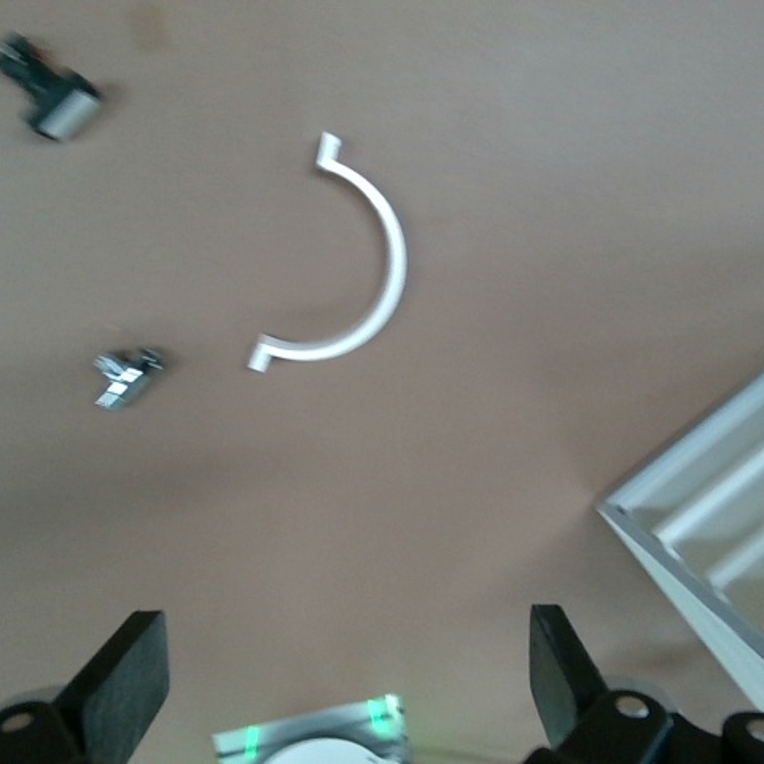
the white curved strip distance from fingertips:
363 mm
